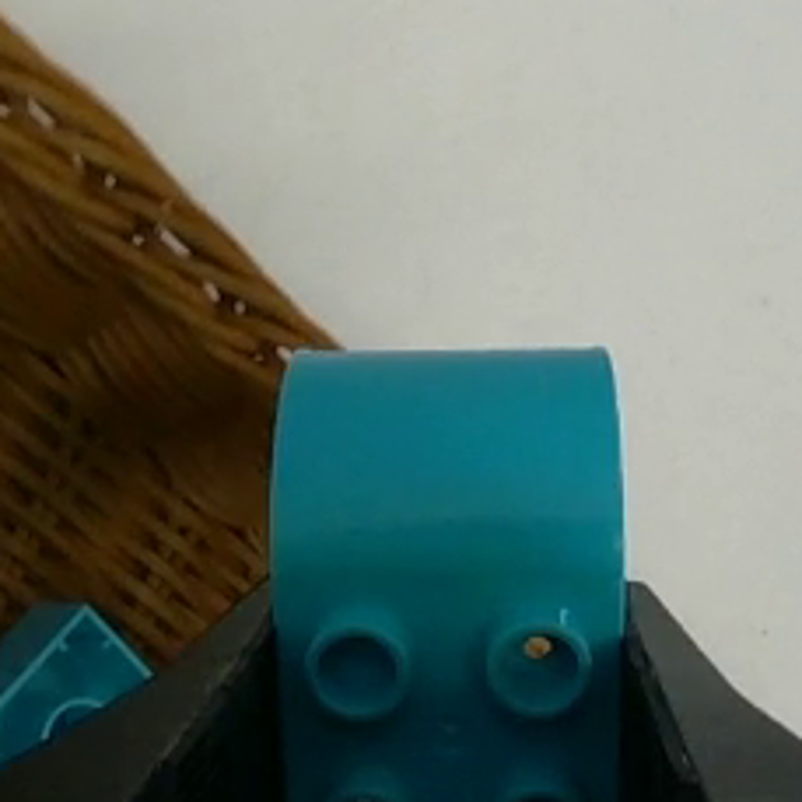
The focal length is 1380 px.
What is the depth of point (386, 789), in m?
0.120
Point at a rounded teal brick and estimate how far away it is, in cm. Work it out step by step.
Pixel: (446, 506)
Edge pixels: (278, 647), (618, 647)
Size in the image = 618 - 278 = 340 px
Actual size ~ 3.0 cm
Depth = focal length * actual size / size in the image = 1380 * 3.0 / 340 = 12.2 cm
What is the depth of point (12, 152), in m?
0.194
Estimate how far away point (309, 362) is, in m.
0.132
